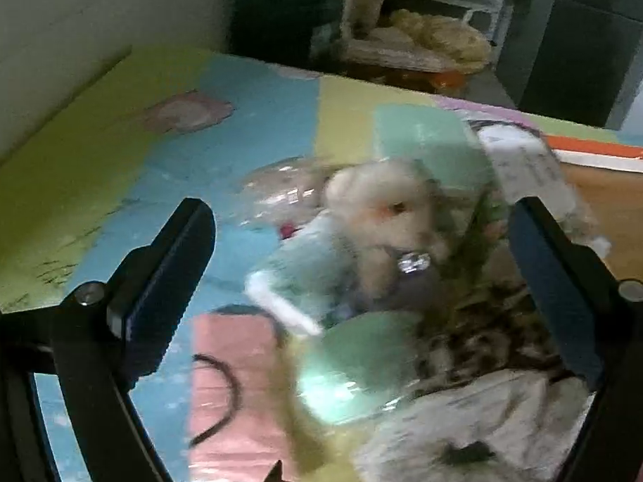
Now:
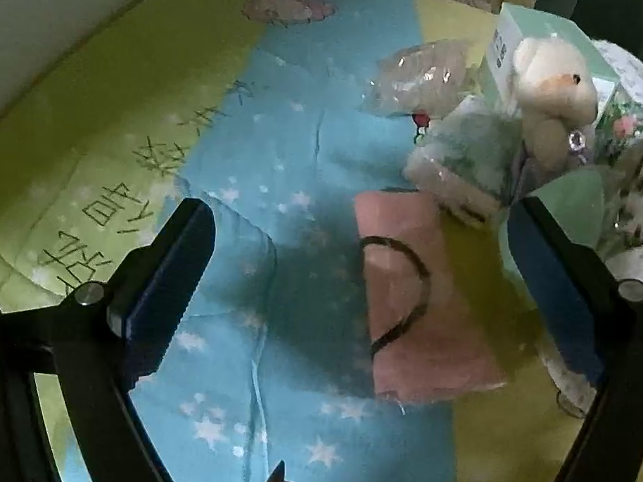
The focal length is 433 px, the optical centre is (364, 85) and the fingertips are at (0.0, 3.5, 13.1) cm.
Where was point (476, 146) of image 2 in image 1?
[304, 274]
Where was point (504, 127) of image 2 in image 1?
[345, 248]
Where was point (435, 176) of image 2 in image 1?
[267, 299]
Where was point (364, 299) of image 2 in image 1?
[191, 404]
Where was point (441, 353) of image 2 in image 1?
[244, 455]
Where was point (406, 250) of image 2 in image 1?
[225, 369]
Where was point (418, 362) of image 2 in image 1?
[225, 457]
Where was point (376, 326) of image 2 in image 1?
[194, 427]
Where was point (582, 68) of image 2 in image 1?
[410, 194]
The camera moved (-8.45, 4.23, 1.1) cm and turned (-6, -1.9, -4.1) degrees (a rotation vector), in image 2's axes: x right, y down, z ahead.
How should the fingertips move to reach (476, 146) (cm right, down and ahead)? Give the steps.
In image 1: (304, 274)
Lens distortion: significant, but it mostly cancels in the depth
Corrected for the turn = (304, 274) rotated by (6, 1.9, 4.1) degrees = (309, 218)
Parallax in x = 309 - 476 = -167 px
Pixels from centre = 309 - 364 = -55 px
Depth = (focal length × move right - pixels from centre × move ahead) / parallax = (433 × (-8.45) - (-55) × 1.1) / (-167) = (-3658.85 - (-60.5)) / (-167) = -3598.35 / (-167) = 21.5 cm
Right of the camera ≈ 5.8 cm
Down from the camera ≈ 3.2 cm
From the fingertips = (right, down, depth) - fingertips = (5.8, 3.2, 21.5) - (0.0, 3.5, 13.1) = (5.8, -0.3, 8.4) cm
Between the fingers? no
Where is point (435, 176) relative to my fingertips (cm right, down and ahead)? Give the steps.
In image 1: (267, 299)
Lens distortion: too large to triangulate
Depth ≈ 20.4 cm
Right of the camera = (x - centre x) × depth / focal length = (435 - 364) × 20.4 / 433 = 3.3 cm
Down from the camera = (y - centre y) × depth / focal length = (176 - 85) × 20.4 / 433 = 4.3 cm
From the fingertips = (right, down, depth) - fingertips = (3.3, 4.3, 20.4) - (0.0, 3.5, 13.1) = (3.3, 0.8, 7.3) cm
Between the fingers? no
